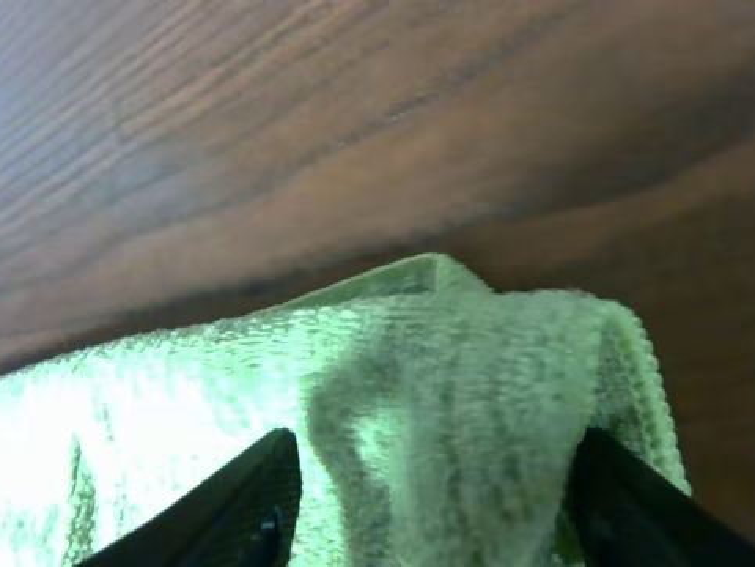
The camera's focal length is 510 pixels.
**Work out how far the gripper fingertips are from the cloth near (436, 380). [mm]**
18

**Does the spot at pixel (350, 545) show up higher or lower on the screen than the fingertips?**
lower

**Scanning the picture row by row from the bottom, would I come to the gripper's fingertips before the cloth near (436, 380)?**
yes

